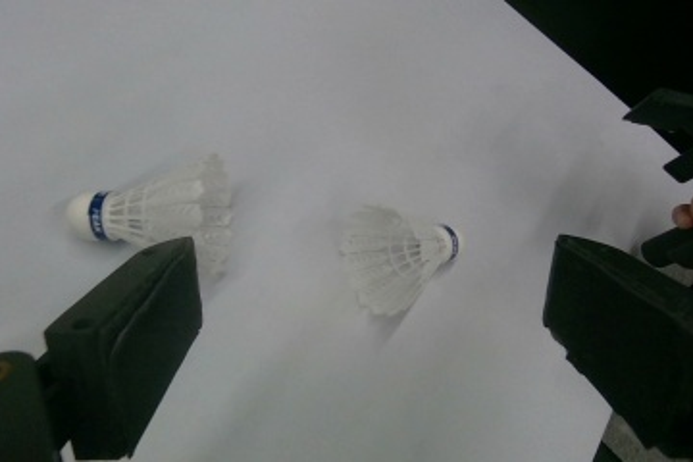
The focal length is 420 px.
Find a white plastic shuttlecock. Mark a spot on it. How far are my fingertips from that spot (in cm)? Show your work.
Where the fingertips would meet: pixel (367, 258), depth ≈ 11.4 cm
White plastic shuttlecock: pixel (397, 247), depth ≈ 28.1 cm
Ahead = object depth − fingertip depth = 28.1 − 11.4 = 16.7 cm
Right of the fingertips ≈ 3.5 cm
Down from the fingertips ≈ 0.3 cm
Distance = √(ahead² + right² + down²) = √(16.7² + 3.5² + 0.3²) = 17.1 cm
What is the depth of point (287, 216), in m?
0.27
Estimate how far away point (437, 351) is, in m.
0.26
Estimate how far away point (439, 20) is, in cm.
40.5
